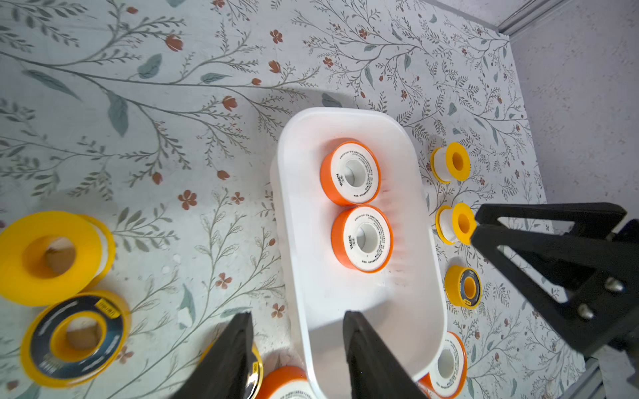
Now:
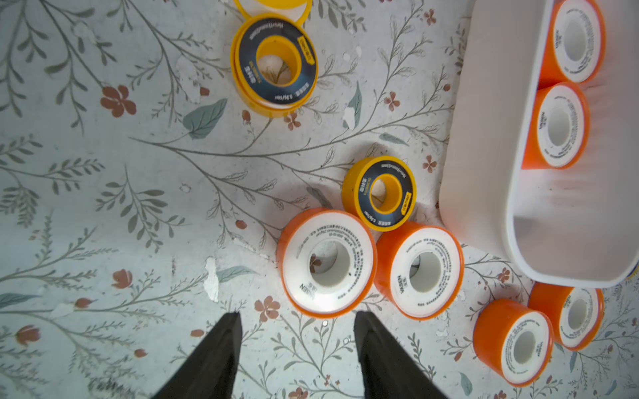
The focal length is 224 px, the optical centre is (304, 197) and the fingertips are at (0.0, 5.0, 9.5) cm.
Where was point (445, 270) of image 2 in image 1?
out of view
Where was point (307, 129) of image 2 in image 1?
[142, 352]
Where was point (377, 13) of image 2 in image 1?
[185, 219]
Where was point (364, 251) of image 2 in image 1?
out of view
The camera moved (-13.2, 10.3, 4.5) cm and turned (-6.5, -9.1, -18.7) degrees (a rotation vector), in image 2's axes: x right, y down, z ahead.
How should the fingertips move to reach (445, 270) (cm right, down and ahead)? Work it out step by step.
Same point in image 1: out of view, so can't triangulate
Estimated depth ≈ 18.5 cm
Right of the camera ≈ 11.7 cm
Down from the camera ≈ 5.7 cm
From the fingertips = (right, down, depth) - fingertips = (11.7, 5.7, 18.5) - (0.0, 5.0, 9.5) = (11.7, 0.7, 9.0) cm
Between the fingers? no
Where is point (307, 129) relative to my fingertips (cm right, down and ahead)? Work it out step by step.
Same point in image 1: (142, 352)
Lens distortion: small
With the camera's turn undone = (142, 352) rotated by (6.5, 9.1, 18.7) degrees = (167, 260)
Disparity in x = 167 - 307 = -140 px
Pixels from centre = 167 - 304 = -137 px
Depth = (focal length · move right - pixels from centre · move ahead) / disparity = (224 · (-13.2) - (-137) · 4.5) / (-140) = (-2956.8 - (-616.5)) / (-140) = -2340.3 / (-140) = 16.7 cm
Right of the camera ≈ 0.2 cm
Down from the camera ≈ -4.8 cm
From the fingertips = (right, down, depth) - fingertips = (0.2, -4.8, 16.7) - (0.0, 5.0, 9.5) = (0.2, -9.8, 7.2) cm
Between the fingers? no
